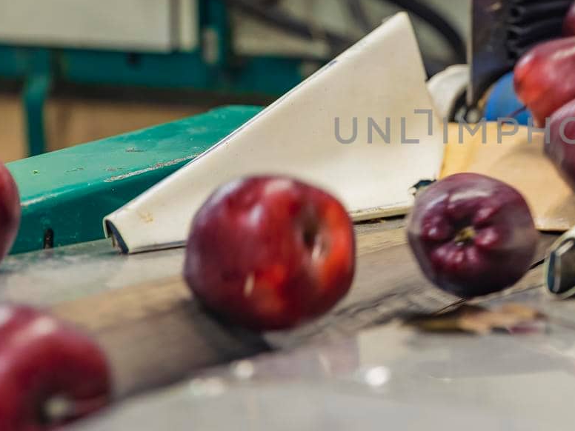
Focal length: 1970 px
### Report the depth value at the dark red apple at (x=270, y=252). Use centimetres. Leave out the unit.
86.3

### What distance is there between the white plastic guide at (x=314, y=143) and the dark red apple at (x=270, y=252) (centimetres)? Leave out the unit.
20.3

### How broad is the dark red apple at (x=270, y=252) (centimetres)? Leave out the unit.
7.4

### Need depth of the white plastic guide at (x=314, y=143) from the camera. Use centimetres. Leave out the unit.
106.2

